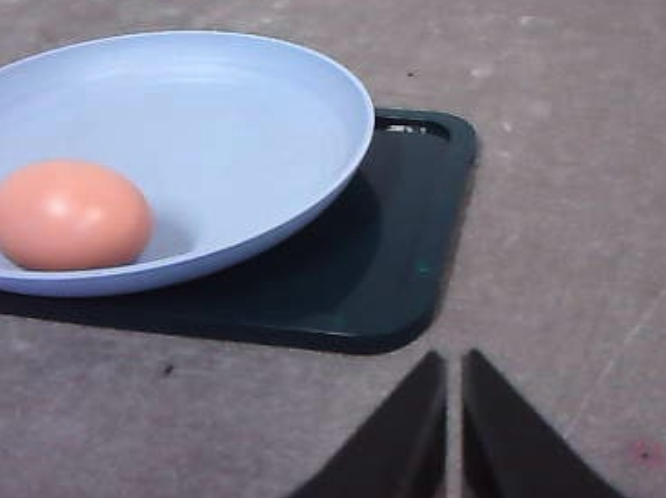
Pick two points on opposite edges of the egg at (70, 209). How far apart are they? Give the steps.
True size ≈ 4.0 cm
Opposite edges: (70, 160), (70, 269)
Size in the image = 269 − 160 = 109 px
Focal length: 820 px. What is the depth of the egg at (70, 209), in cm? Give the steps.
Depth = focal length × true size / size in the image = 820 × 4.0 / 109 = 30.1 cm
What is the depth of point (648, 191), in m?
0.376
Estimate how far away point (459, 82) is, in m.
0.467
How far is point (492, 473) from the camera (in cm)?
8.7
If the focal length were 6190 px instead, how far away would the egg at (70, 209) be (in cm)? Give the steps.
Depth = focal length × true size / size in the image = 6190 × 4.0 / 109 = 227.2 cm
